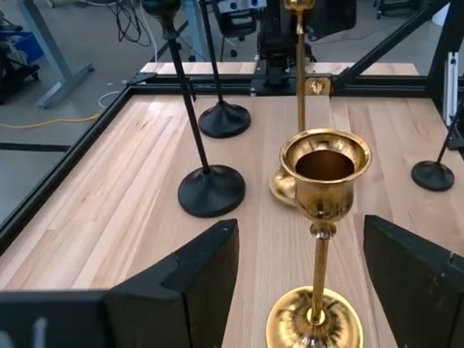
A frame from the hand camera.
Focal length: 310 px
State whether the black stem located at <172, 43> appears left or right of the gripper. Left
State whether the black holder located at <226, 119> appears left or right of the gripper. Left
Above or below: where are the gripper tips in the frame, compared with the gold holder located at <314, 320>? Above
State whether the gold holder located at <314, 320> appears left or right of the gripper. Right
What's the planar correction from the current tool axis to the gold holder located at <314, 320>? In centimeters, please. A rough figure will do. 2 cm right / 10 cm down
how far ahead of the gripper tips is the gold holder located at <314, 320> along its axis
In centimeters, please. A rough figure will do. 6 cm
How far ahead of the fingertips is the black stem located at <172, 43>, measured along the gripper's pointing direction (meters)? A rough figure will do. 0.14 m
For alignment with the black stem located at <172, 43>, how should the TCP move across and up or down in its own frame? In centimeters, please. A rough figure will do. 8 cm left / 7 cm up
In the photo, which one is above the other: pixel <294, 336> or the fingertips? The fingertips
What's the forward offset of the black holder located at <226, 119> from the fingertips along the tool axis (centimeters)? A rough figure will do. 31 cm
